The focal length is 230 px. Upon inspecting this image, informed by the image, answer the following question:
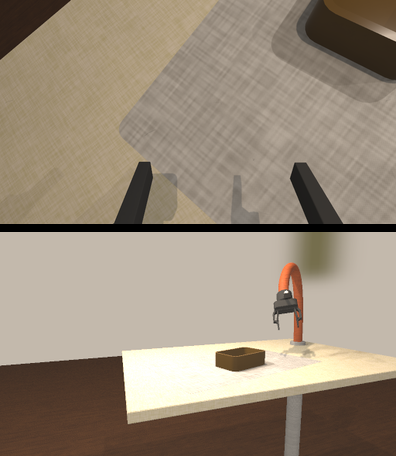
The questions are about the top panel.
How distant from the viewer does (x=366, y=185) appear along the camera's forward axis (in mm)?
233

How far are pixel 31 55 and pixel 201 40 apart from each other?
9.76 inches

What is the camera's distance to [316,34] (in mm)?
252

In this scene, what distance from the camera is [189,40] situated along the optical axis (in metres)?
0.292

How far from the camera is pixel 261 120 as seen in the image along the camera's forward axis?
261 millimetres

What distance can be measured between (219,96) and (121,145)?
135mm

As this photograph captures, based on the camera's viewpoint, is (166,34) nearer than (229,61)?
No

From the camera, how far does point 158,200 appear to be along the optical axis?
0.266 m

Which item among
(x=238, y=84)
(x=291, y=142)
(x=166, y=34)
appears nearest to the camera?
(x=291, y=142)

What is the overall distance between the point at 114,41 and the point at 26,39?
0.141 metres

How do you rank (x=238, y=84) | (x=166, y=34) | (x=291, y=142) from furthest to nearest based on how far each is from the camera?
(x=166, y=34), (x=238, y=84), (x=291, y=142)

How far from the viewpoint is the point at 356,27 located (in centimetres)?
20.9

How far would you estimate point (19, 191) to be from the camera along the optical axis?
0.298 metres

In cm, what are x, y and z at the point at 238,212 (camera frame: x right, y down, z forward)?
(4.4, 11.0, 24.9)

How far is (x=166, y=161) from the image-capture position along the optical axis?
10.70 inches

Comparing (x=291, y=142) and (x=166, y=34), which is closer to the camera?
(x=291, y=142)

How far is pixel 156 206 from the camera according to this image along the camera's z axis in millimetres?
265

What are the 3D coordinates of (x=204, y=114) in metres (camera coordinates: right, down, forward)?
(0.008, 0.003, 0.273)

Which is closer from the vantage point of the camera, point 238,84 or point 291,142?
point 291,142

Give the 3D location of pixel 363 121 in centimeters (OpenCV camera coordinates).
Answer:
(17.7, 1.1, 24.3)

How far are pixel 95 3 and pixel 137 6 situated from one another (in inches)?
2.56

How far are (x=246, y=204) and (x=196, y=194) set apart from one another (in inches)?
2.24

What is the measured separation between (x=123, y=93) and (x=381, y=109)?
0.297 meters
